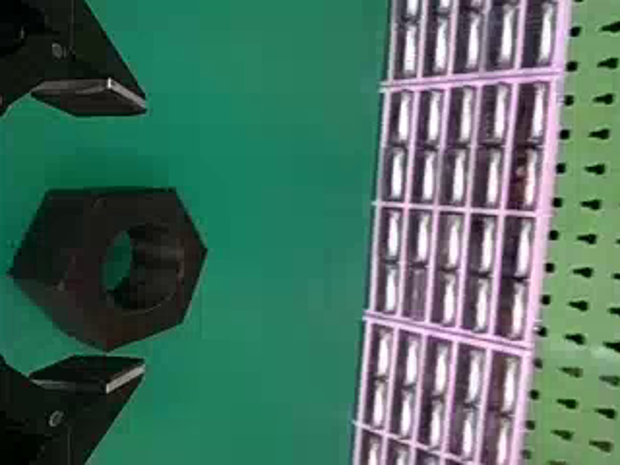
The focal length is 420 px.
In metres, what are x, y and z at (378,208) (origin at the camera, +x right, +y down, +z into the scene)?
(0.100, -0.035, 0.600)

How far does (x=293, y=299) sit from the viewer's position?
45.8 centimetres

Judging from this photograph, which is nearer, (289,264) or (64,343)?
(64,343)

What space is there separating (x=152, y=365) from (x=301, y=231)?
20.7cm

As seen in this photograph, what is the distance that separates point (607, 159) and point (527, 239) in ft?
0.690

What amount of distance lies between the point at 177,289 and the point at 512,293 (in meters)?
0.413

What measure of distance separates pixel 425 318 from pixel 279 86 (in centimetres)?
35.7

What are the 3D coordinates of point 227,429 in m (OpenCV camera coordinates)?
(-0.075, 0.180, 0.384)

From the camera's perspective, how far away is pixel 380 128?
0.596 meters

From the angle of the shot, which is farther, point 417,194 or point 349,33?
point 417,194

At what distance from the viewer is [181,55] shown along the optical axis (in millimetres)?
310

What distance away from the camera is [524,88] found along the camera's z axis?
49.0cm

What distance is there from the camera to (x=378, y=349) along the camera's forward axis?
601mm

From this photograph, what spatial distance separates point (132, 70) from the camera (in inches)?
11.02

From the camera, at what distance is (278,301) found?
43.3 cm

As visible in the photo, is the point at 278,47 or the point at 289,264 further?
the point at 289,264

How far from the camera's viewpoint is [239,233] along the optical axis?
0.376m
